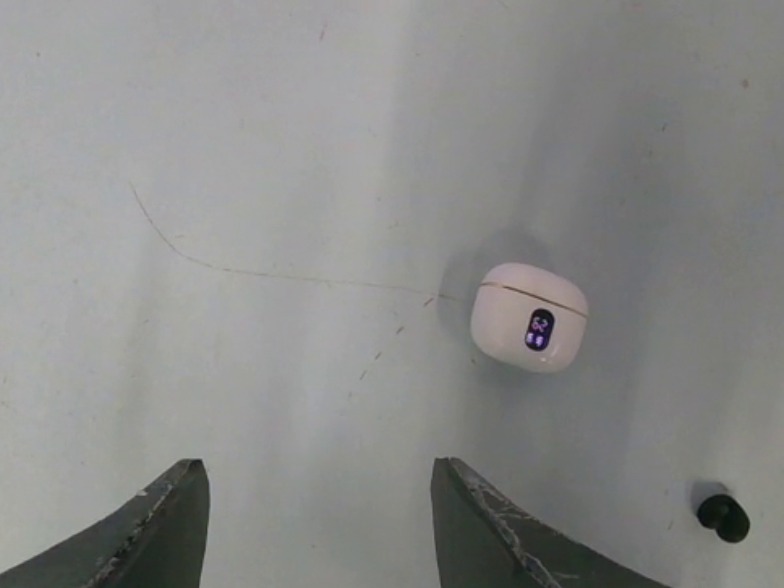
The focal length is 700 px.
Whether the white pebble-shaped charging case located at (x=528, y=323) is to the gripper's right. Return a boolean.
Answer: true
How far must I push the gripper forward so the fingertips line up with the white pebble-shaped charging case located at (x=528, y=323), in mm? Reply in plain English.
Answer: 139 millimeters along the approach axis.
